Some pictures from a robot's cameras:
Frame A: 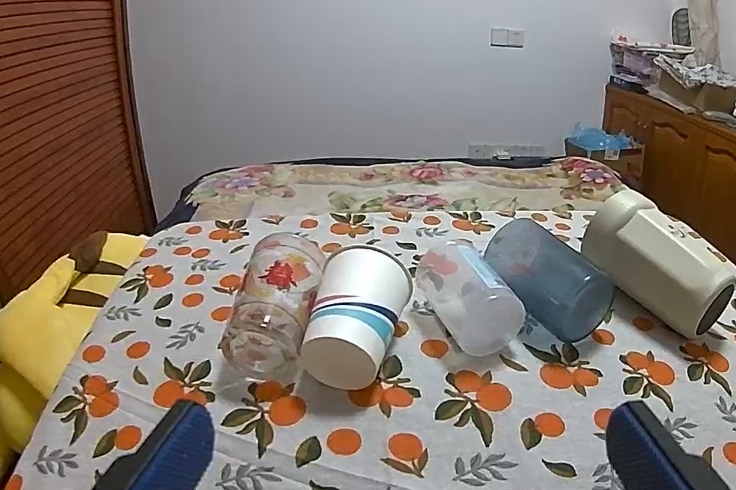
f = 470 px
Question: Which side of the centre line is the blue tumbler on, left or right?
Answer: Right

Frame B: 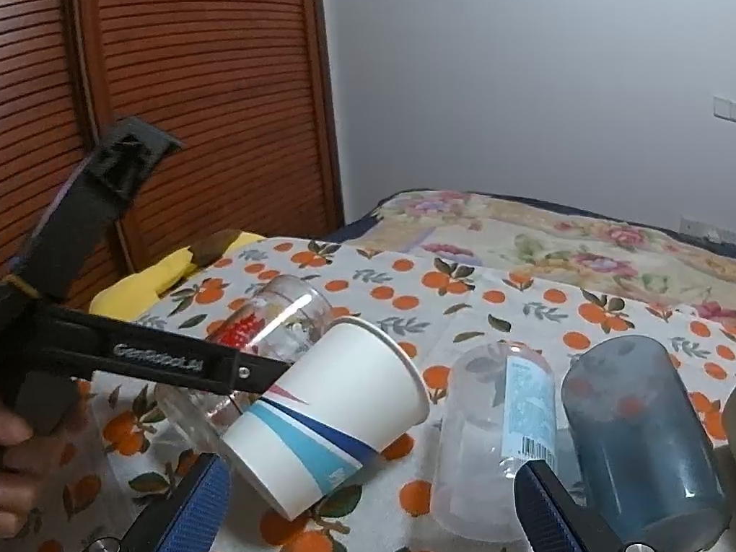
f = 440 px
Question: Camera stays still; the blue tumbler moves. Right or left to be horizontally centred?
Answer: Left

